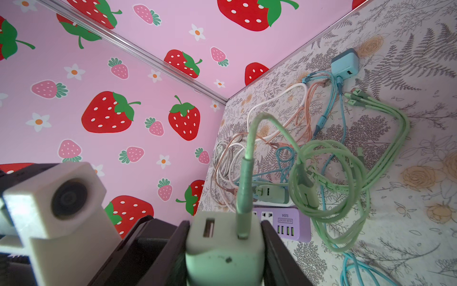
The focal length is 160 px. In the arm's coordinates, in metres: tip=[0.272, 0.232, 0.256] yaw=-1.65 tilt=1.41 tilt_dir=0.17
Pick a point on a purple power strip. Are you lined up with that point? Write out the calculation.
Purple power strip: pixel (291, 223)
Going straight down, the gripper lands at: (224, 230)
Gap right in the picture ≈ -0.101 m, ignoring height (the point only appears right of the landing spot because of the viewpoint)
Gap up in the picture ≈ 0.077 m
Picture right, in the arm's axes = (cos(yaw), sin(yaw)) = (cos(-1.65), sin(-1.65)) = (-0.079, -0.997)
Picture up, in the arm's axes = (-sin(yaw), cos(yaw)) = (0.997, -0.079)
Move = gap right × picture right + gap up × picture up = -0.101 × (-0.079, -0.997) + 0.077 × (0.997, -0.079) = (0.085, 0.095) m
Goal = tip + move = (0.272, 0.232) + (0.085, 0.095) = (0.357, 0.327) m
Distance to move = √(0.085² + 0.095²) = 0.127 m
Lined up (within 0.02 m)? 0.127 ≥ 0.02, so no
